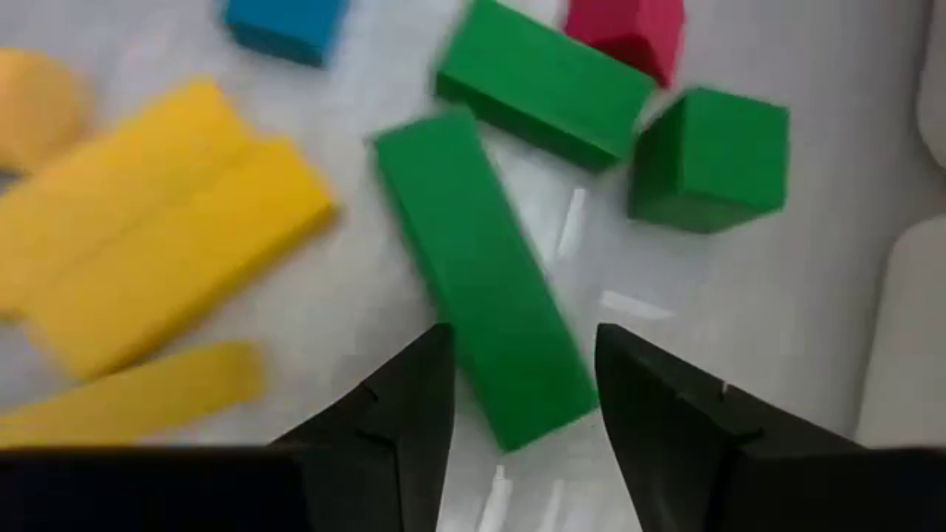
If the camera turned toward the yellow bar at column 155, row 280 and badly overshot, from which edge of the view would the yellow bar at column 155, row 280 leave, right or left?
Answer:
right
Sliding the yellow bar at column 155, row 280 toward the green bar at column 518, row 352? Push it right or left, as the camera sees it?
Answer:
right
